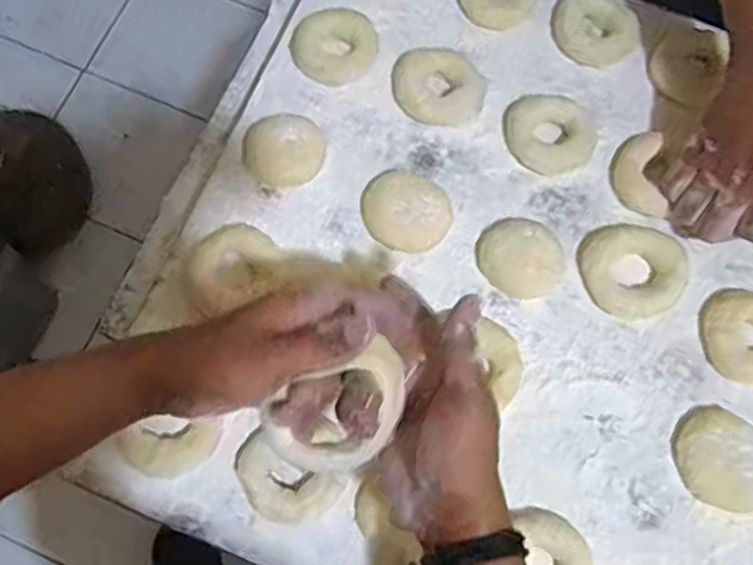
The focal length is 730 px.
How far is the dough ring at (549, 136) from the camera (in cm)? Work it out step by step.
Edge pixels: (503, 136), (597, 136)
Actual size ≈ 7.8 cm
Size in pixels = 597 - 503 = 94 px
Depth = focal length × actual size / size in pixels = 730 × 7.8 / 94 = 60.6 cm
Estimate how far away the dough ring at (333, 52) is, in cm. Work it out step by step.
Edge pixels: (288, 47), (378, 47)
Actual size ≈ 7.7 cm
Size in pixels = 378 - 288 = 90 px
Depth = focal length × actual size / size in pixels = 730 × 7.7 / 90 = 62.5 cm
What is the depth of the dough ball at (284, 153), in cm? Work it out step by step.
Edge pixels: (242, 153), (325, 153)
Actual size ≈ 6.8 cm
Size in pixels = 325 - 242 = 83 px
Depth = focal length × actual size / size in pixels = 730 × 6.8 / 83 = 59.8 cm
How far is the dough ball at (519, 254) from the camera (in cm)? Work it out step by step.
Edge pixels: (475, 259), (564, 259)
Actual size ≈ 7.0 cm
Size in pixels = 564 - 475 = 89 px
Depth = focal length × actual size / size in pixels = 730 × 7.0 / 89 = 57.4 cm
